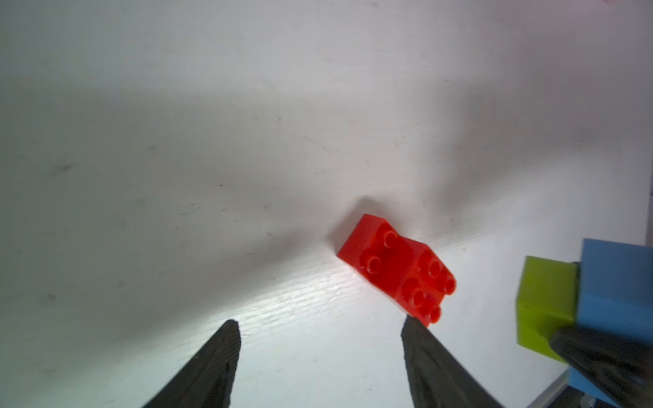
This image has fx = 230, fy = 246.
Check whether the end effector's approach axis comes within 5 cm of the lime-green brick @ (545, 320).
no
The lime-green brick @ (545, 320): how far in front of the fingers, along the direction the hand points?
13 mm in the pointing direction.
